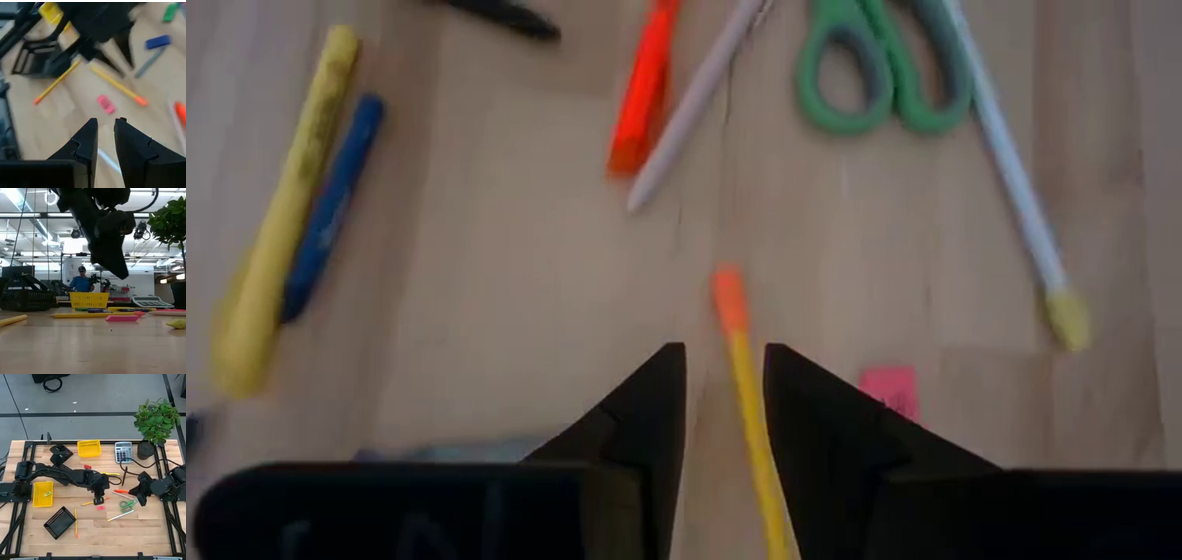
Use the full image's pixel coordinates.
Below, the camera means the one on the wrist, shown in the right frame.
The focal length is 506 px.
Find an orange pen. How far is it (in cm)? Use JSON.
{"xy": [646, 86], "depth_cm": 19.5}
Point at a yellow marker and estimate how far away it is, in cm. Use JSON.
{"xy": [280, 218], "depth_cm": 17.3}
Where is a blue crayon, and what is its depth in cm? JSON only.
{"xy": [334, 203], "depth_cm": 18.0}
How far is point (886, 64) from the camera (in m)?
0.207
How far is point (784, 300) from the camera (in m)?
0.194
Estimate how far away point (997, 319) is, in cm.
20.1
